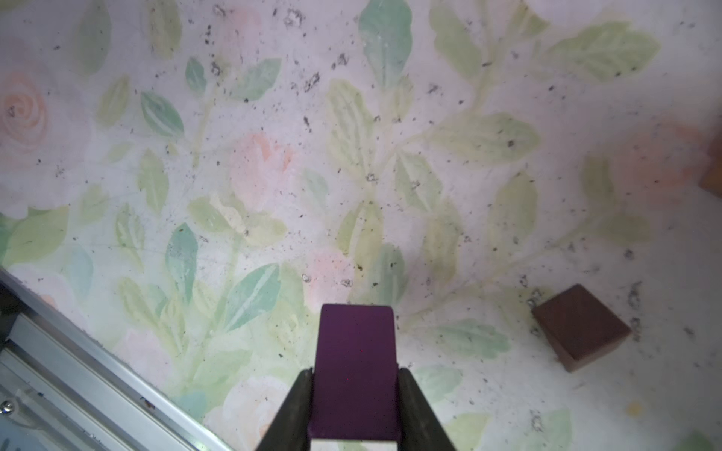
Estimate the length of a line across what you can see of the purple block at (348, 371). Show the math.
Actual size ≈ 2.9 cm
Opposite edges: (314, 371), (397, 373)
Size in the image = √((397 - 314)² + (373 - 371)²) = 83 px
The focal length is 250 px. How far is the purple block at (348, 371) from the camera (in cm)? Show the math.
Distance = focal length · actual size / size in the image = 250 · 2.9 / 83 = 8.7 cm
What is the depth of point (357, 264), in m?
0.154
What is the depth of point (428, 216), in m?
0.148
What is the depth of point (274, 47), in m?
0.152
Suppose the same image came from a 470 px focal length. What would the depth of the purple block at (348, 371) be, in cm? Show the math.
Distance = focal length · actual size / size in the image = 470 · 2.9 / 83 = 16.4 cm
